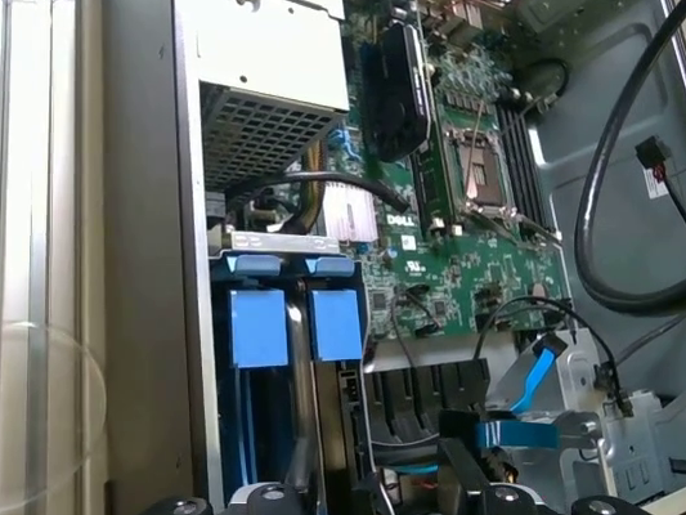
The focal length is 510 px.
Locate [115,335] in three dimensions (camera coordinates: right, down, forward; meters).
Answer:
(-0.119, 0.041, 0.262)

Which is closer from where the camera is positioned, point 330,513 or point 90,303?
point 330,513

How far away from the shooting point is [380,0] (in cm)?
39.7

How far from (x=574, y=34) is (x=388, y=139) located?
259 millimetres

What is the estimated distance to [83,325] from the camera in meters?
0.287

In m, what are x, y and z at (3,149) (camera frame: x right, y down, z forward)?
(-0.197, -0.062, 0.290)

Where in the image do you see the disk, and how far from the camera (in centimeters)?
(337, 323), 18.9 centimeters

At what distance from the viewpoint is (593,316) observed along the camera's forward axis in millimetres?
469

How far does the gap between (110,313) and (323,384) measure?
157 millimetres

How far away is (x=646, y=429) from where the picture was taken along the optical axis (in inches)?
14.62

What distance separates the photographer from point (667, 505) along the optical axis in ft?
0.815

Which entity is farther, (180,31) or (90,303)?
(90,303)

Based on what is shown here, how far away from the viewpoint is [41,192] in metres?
0.294

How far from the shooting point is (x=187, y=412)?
145 millimetres

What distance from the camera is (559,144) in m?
0.507

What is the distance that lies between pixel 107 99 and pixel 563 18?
0.411 m

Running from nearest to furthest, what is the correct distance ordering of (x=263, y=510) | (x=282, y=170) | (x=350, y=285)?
(x=263, y=510), (x=350, y=285), (x=282, y=170)

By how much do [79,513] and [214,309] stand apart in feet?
0.574
